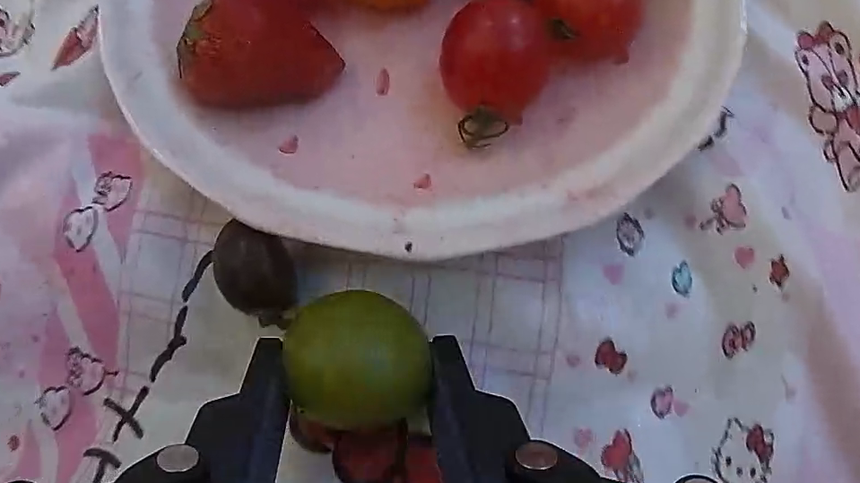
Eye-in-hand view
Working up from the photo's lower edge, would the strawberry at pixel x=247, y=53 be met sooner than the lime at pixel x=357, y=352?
no

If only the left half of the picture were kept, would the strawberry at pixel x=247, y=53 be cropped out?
no

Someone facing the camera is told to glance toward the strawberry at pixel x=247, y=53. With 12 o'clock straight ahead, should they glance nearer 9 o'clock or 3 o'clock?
3 o'clock

